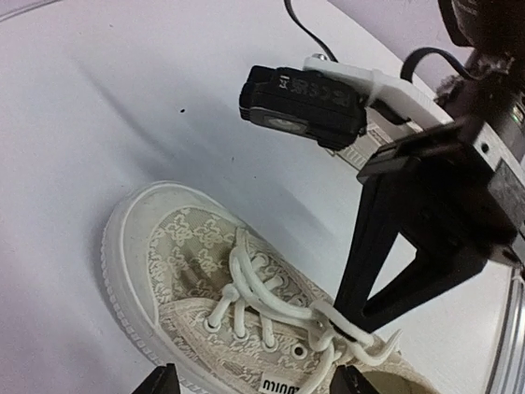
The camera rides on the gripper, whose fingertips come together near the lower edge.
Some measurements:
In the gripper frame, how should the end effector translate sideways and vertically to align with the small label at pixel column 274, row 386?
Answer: 0.7cm right, 4.9cm down
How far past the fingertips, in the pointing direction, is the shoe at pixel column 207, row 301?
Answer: ~6.2cm
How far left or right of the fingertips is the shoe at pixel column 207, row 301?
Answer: 2.7cm left
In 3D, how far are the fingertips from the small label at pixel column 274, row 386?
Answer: ~5.8cm
